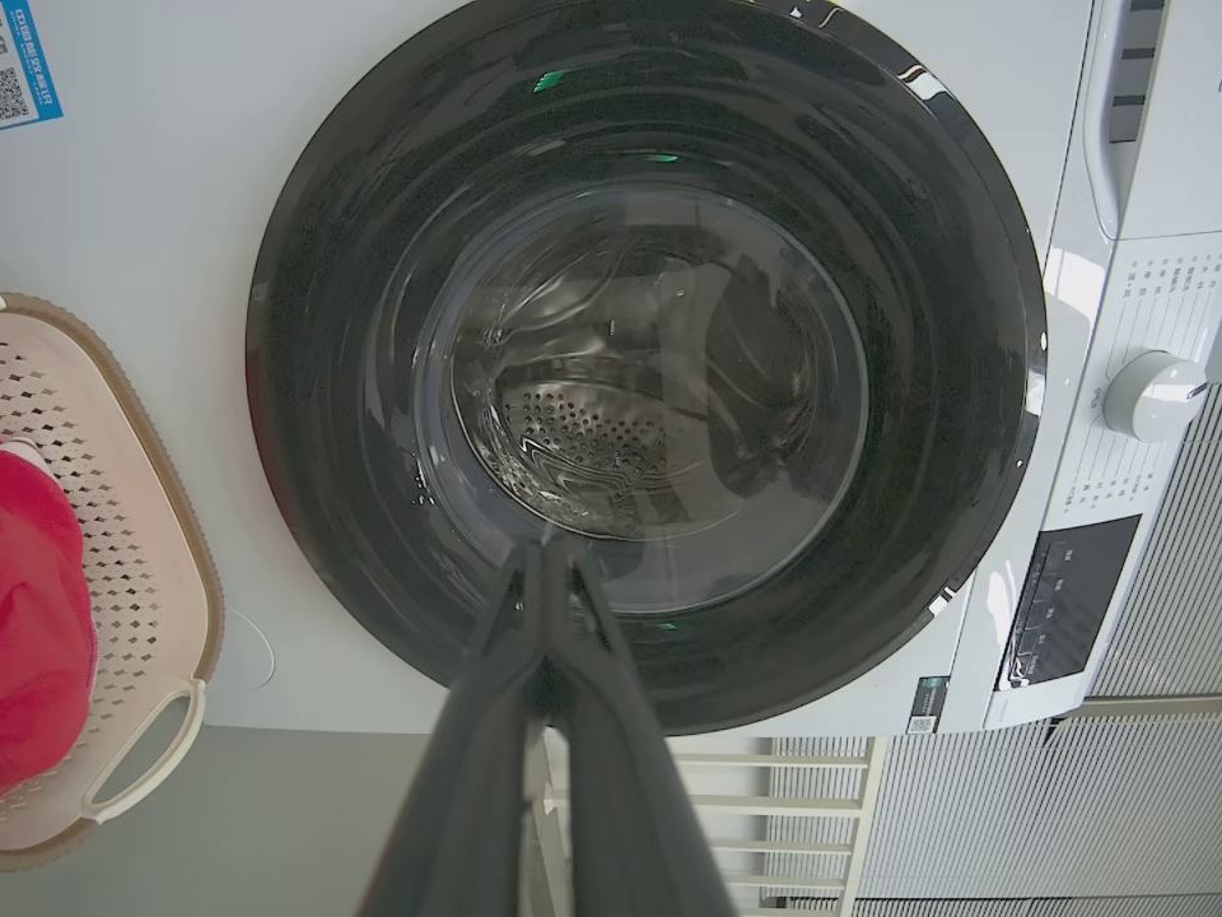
Q1. If you stretched a string from the basket at (176, 547) straight to the door at (960, 420), how long would it be?
A1. 19.7 inches

Q2. will need to grip the white knob at (1152, 395), how wide is it
A2. 2.0 inches

